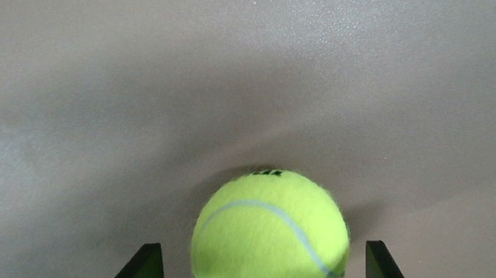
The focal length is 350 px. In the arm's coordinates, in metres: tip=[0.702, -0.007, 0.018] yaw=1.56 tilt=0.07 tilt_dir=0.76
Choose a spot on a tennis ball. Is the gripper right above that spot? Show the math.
Tennis ball: pixel (270, 241)
Going straight down, the gripper lands at: (264, 249)
Error right in the picture: about 0.004 m
Error up in the picture: about 0.024 m
Picture right, in the arm's axes = (cos(yaw), sin(yaw)) = (cos(1.56), sin(1.56)) = (0.011, 1.000)
Picture up, in the arm's axes = (-sin(yaw), cos(yaw)) = (-1.000, 0.011)
Move = error right * picture right + error up * picture up = 0.004 * (0.011, 1.000) + 0.024 * (-1.000, 0.011) = (-0.024, 0.004) m
New position = tip + move = (0.702, -0.007) + (-0.024, 0.004) = (0.678, -0.003) m
Length of the move = sqrt((-0.024)^2 + 0.004^2) = 0.024 m
Lined up (within 0.02 m)? 0.024 >= 0.02, so no
